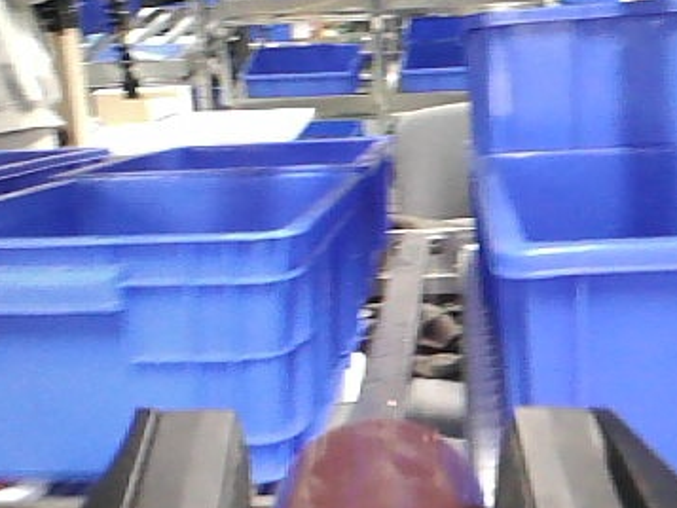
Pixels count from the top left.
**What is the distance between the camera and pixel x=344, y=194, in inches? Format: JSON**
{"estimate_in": 30.9}

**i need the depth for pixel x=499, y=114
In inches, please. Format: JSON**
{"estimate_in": 35.2}

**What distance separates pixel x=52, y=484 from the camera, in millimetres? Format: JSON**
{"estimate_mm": 656}

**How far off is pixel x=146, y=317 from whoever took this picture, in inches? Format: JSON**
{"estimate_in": 23.5}

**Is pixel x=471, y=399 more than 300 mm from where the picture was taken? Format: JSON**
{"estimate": true}

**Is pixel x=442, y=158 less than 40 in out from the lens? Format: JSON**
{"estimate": false}

